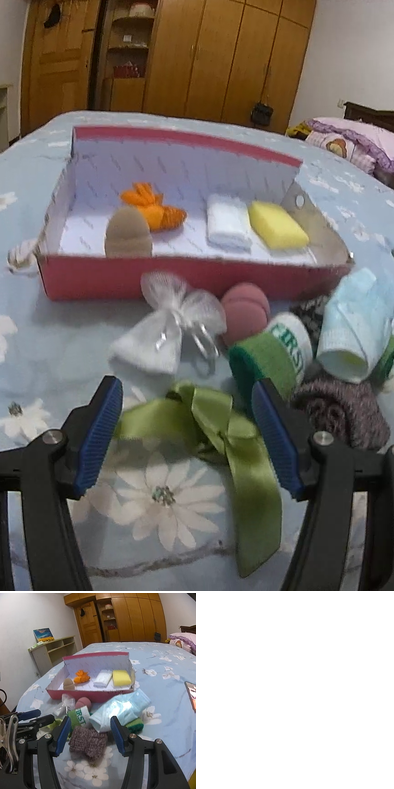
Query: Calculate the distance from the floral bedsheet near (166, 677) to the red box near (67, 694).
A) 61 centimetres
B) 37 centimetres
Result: B
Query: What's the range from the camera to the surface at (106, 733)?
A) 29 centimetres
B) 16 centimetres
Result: B
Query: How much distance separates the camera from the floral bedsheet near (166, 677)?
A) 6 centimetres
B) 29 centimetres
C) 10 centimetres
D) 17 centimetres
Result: B
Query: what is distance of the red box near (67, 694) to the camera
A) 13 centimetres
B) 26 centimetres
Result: B
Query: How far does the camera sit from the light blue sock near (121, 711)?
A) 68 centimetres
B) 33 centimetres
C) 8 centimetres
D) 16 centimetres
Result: D
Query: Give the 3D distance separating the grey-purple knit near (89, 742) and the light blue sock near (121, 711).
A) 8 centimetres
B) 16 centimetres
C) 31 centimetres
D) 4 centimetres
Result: A
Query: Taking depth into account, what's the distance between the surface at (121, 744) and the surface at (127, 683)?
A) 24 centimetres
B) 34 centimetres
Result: A
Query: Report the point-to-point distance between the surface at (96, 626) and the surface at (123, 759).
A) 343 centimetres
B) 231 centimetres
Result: A
